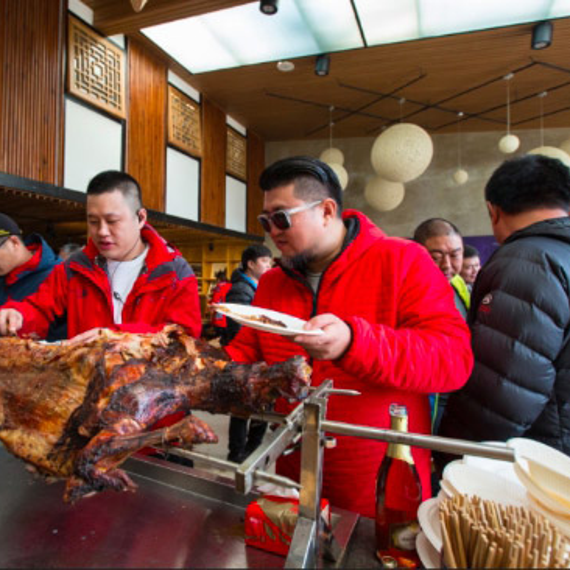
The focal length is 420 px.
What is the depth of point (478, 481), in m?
0.927
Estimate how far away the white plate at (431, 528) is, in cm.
91.2
